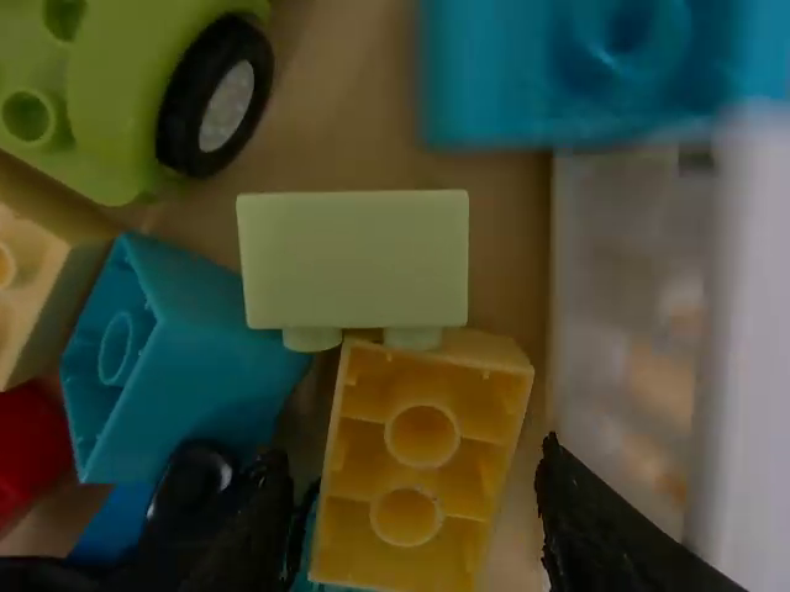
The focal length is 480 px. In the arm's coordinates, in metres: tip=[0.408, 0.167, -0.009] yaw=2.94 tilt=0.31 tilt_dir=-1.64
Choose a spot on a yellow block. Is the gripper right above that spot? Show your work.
Yellow block: at (414, 463)
Going straight down, the gripper lands at: (408, 475)
Offset right in the image ~ 0.002 m
Offset up in the image ~ 0.009 m
Image right, in the arm's axes = (cos(yaw), sin(yaw)) = (cos(2.94), sin(2.94)) = (-0.980, 0.200)
Image up, in the arm's axes = (-sin(yaw), cos(yaw)) = (-0.200, -0.980)
Move = offset right * image right + offset up * image up = 0.002 * (-0.980, 0.200) + 0.009 * (-0.200, -0.980) = (-0.004, -0.008) m
Target = tip + move = (0.408, 0.167) + (-0.004, -0.008) = (0.404, 0.159) m
Distance to move = sqrt((-0.004)**2 + (-0.008)**2) = 0.009 m
Lined up (within 0.02 m)? 0.009 < 0.02, so yes
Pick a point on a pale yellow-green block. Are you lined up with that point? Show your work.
Pale yellow-green block: at (353, 260)
Going straight down, the gripper lands at: (408, 475)
Offset right in the image ~ -0.006 m
Offset up in the image ~ 0.044 m
Image right, in the arm's axes = (cos(yaw), sin(yaw)) = (cos(2.94), sin(2.94)) = (-0.980, 0.200)
Image up, in the arm's axes = (-sin(yaw), cos(yaw)) = (-0.200, -0.980)
Move = offset right * image right + offset up * image up = -0.006 * (-0.980, 0.200) + 0.044 * (-0.200, -0.980) = (-0.003, -0.044) m
Target = tip + move = (0.408, 0.167) + (-0.003, -0.044) = (0.405, 0.123) m
Distance to move = sqrt((-0.003)**2 + (-0.044)**2) = 0.044 m
Lined up (within 0.02 m)? 0.044 >= 0.02, so no
